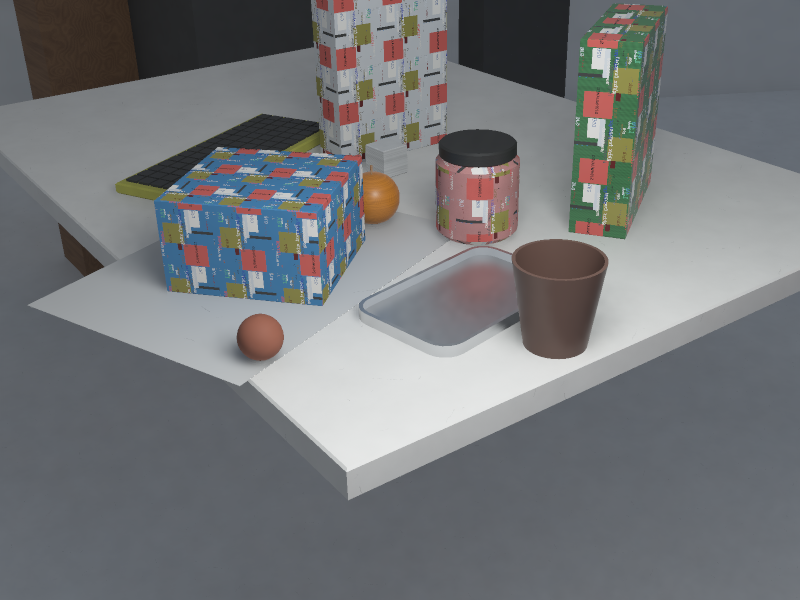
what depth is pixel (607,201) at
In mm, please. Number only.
1034

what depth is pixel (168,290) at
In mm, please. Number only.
963

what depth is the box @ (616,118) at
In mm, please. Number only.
992

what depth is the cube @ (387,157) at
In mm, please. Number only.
1206

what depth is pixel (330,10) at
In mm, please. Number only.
1174

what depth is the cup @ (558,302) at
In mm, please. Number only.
803

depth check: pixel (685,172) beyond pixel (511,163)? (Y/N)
Y.

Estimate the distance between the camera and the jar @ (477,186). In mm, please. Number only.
1005

